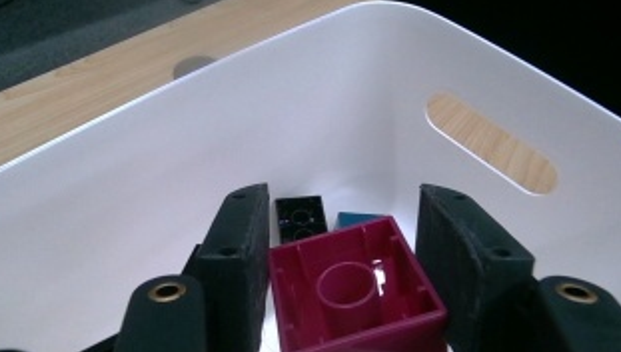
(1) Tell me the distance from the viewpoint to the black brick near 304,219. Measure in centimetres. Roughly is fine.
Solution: Close to 28 centimetres.
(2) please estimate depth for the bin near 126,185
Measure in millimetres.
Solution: I'd say 186 millimetres.
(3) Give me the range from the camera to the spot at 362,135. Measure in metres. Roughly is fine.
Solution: The spot at 362,135 sits about 0.29 metres away.
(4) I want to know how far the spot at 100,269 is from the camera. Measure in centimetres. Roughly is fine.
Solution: Around 20 centimetres.
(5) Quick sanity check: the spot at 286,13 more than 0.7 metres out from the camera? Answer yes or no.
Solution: no
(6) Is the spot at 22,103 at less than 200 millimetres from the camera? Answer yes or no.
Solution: no
